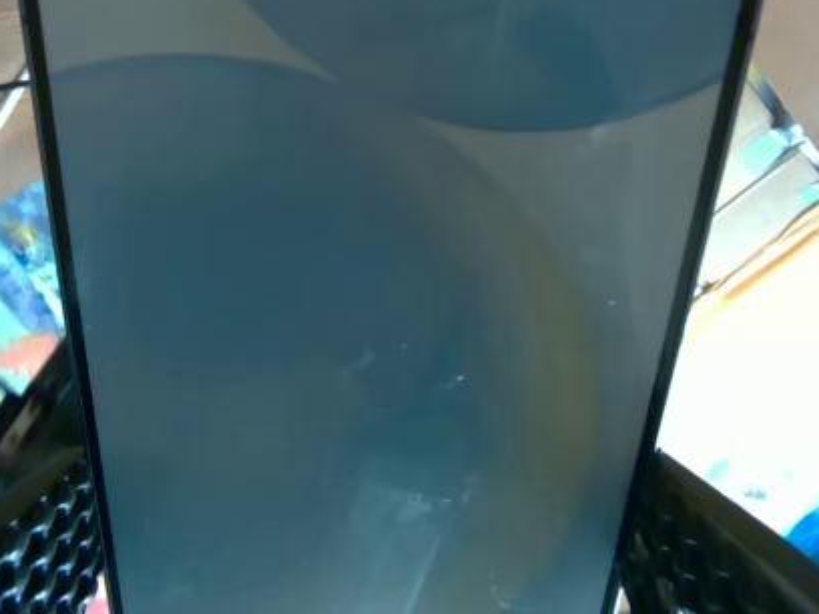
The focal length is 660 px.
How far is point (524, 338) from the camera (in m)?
0.081
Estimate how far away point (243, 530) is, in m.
0.093
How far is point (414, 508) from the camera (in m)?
0.091
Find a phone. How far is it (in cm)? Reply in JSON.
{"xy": [386, 93], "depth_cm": 7.2}
